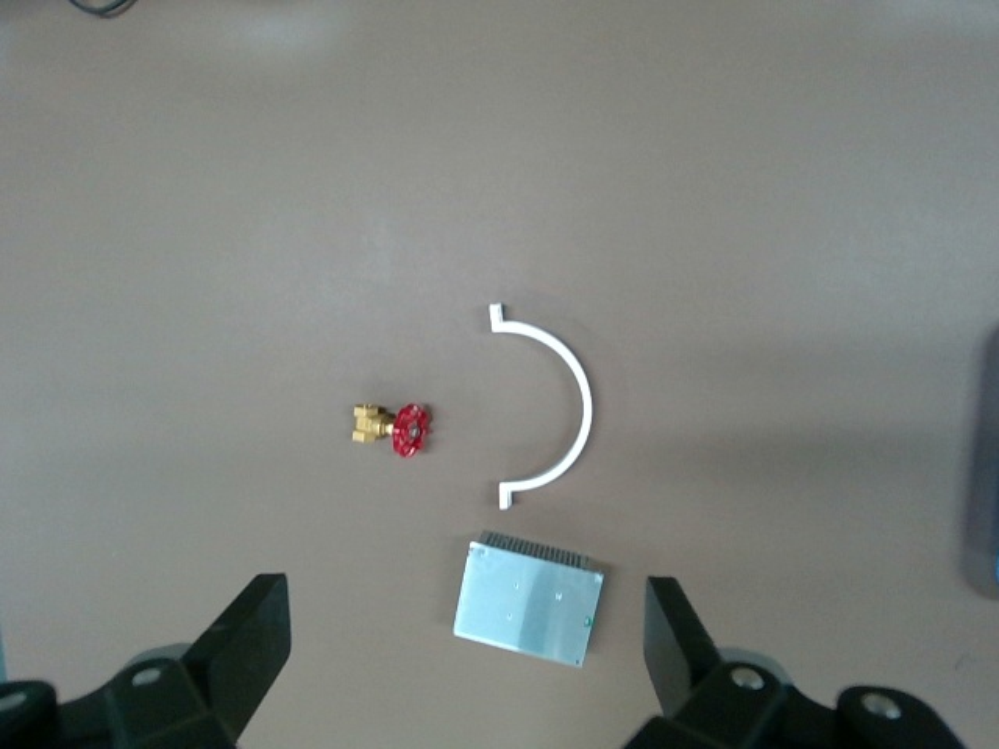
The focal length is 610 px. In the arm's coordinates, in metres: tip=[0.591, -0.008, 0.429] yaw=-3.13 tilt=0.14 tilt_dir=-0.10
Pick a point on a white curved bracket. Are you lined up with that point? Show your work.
White curved bracket: pixel (587, 411)
Spot straight below the gripper: (555, 412)
Gap right in the image ≈ 0.031 m
Gap up in the image ≈ 0.004 m
Image right, in the arm's axes = (cos(yaw), sin(yaw)) = (cos(-3.13), sin(-3.13)) = (-1.000, -0.012)
Image up, in the arm's axes = (-sin(yaw), cos(yaw)) = (0.012, -1.000)
Move = gap right × image right + gap up × image up = 0.031 × (-1.000, -0.012) + 0.004 × (0.012, -1.000) = (-0.031, -0.004) m
Target = tip + move = (0.591, -0.008) + (-0.031, -0.004) = (0.560, -0.012) m
Length of the move = √((-0.031)² + (-0.004)²) = 0.031 m
Lined up (within 0.02 m)? 0.031 ≥ 0.02, so no
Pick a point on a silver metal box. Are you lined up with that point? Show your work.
Silver metal box: pixel (531, 601)
Spot straight below the gripper: (555, 412)
Gap right in the image ≈ -0.023 m
Gap up in the image ≈ -0.179 m
Image right, in the arm's axes = (cos(yaw), sin(yaw)) = (cos(-3.13), sin(-3.13)) = (-1.000, -0.012)
Image up, in the arm's axes = (-sin(yaw), cos(yaw)) = (0.012, -1.000)
Move = gap right × image right + gap up × image up = -0.023 × (-1.000, -0.012) + (-0.179) × (0.012, -1.000) = (0.021, 0.179) m
Target = tip + move = (0.591, -0.008) + (0.021, 0.179) = (0.612, 0.171) m
Length of the move = √(0.021² + 0.179²) = 0.180 m
Lined up (within 0.02 m)? 0.180 ≥ 0.02, so no
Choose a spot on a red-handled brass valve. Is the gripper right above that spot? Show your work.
Red-handled brass valve: pixel (397, 426)
Spot straight below the gripper: (555, 412)
Gap right in the image ≈ -0.148 m
Gap up in the image ≈ -0.008 m
Image right, in the arm's axes = (cos(yaw), sin(yaw)) = (cos(-3.13), sin(-3.13)) = (-1.000, -0.012)
Image up, in the arm's axes = (-sin(yaw), cos(yaw)) = (0.012, -1.000)
Move = gap right × image right + gap up × image up = -0.148 × (-1.000, -0.012) + (-0.008) × (0.012, -1.000) = (0.148, 0.010) m
Target = tip + move = (0.591, -0.008) + (0.148, 0.010) = (0.739, 0.002) m
Length of the move = √(0.148² + 0.010²) = 0.148 m
Lined up (within 0.02 m)? 0.148 ≥ 0.02, so no
